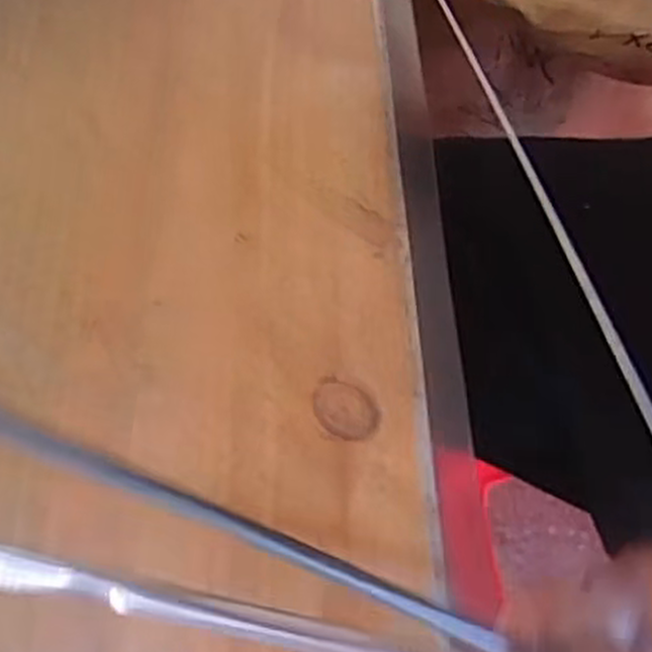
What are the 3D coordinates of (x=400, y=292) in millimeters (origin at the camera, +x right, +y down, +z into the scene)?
(24, -13, 264)

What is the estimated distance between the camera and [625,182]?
396mm

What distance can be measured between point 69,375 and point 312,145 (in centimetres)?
11.1

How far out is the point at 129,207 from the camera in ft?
0.863

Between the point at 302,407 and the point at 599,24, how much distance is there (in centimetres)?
30.2

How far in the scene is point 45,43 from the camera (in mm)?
281

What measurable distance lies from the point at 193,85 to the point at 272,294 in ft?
0.287

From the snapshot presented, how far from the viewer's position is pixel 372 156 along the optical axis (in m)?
0.278

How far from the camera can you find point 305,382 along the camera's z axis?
25.1 cm

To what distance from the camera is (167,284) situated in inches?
10.11

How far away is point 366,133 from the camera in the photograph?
11.08 inches

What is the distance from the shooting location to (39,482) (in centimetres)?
23.3

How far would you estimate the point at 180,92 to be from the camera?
28.2 centimetres

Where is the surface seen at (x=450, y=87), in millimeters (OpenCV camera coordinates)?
(93, -181, 578)

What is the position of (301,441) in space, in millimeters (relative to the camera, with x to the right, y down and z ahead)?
(-7, 31, 245)
